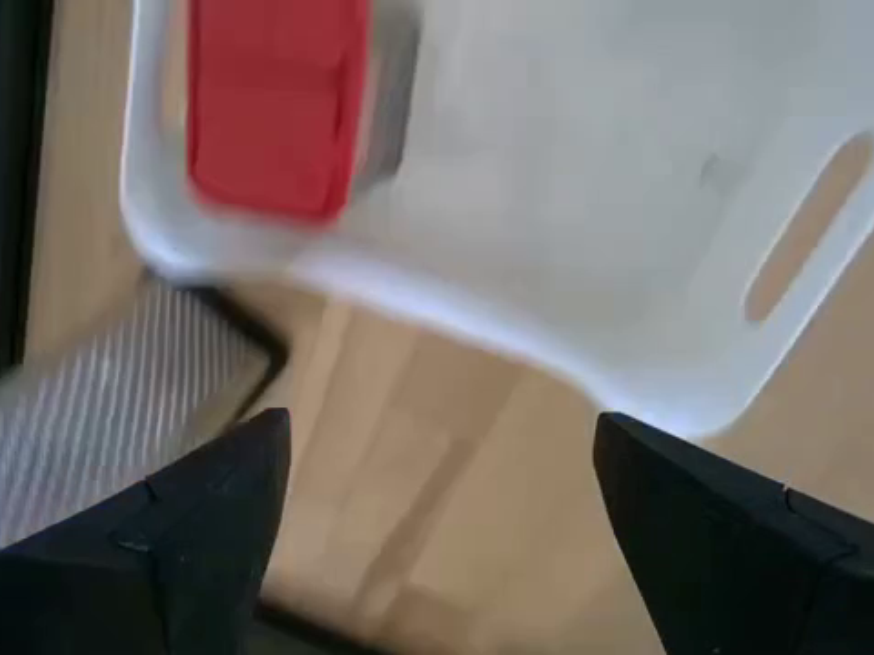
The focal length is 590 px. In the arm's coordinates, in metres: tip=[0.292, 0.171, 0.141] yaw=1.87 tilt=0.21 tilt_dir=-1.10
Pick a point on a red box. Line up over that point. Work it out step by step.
Red box: at (275, 100)
Going straight down, the gripper lands at: (484, 248)
Offset right in the image ≈ -0.052 m
Offset up in the image ≈ 0.058 m
Image right, in the arm's axes = (cos(yaw), sin(yaw)) = (cos(1.87), sin(1.87)) = (-0.295, 0.956)
Image up, in the arm's axes = (-sin(yaw), cos(yaw)) = (-0.956, -0.295)
Move = offset right · image right + offset up · image up = -0.052 · (-0.295, 0.956) + 0.058 · (-0.956, -0.295) = (-0.040, -0.067) m
Goal = tip + move = (0.292, 0.171) + (-0.040, -0.067) = (0.252, 0.104) m
Length of the move = √((-0.040)² + (-0.067)²) = 0.078 m
Lined up before moving (within 0.02 m)? 0.078 ≥ 0.02, so no
